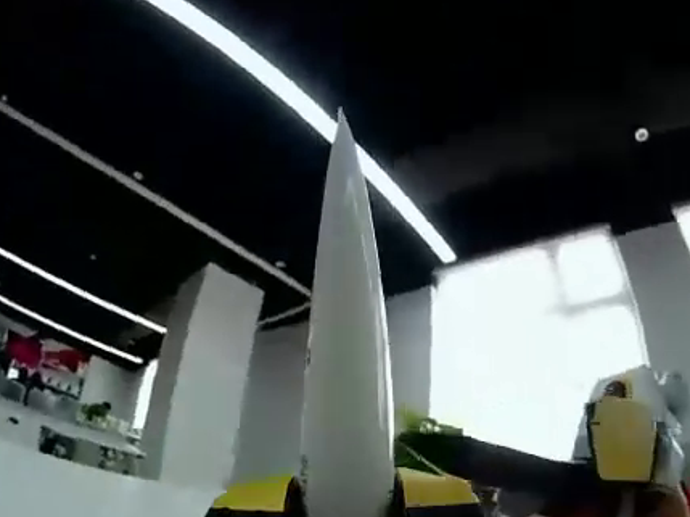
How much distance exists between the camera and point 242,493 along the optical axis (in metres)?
0.076

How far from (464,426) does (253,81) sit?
2.704 m

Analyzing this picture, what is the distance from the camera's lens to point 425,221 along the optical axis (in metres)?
2.408

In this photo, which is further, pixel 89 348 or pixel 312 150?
pixel 89 348

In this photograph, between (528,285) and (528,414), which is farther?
(528,285)

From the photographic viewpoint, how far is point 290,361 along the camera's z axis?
3.419m

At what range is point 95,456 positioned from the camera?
82.90 inches

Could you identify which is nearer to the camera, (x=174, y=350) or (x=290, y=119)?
(x=290, y=119)

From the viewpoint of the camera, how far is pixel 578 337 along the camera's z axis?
1.925 m

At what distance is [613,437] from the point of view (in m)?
0.135

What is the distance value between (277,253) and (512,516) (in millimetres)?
3119

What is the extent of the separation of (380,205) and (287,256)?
1.108 meters

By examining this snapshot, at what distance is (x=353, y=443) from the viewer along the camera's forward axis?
0.265ft

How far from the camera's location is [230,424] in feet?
9.197

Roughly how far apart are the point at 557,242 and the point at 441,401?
1.570m

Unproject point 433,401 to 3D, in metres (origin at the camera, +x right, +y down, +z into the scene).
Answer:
(0.684, 1.062, 2.352)

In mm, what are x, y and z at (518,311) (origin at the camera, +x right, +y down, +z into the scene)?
(1312, 353, 2306)

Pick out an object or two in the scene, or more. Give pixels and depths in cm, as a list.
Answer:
- white tube (346, 397): 8.7 cm
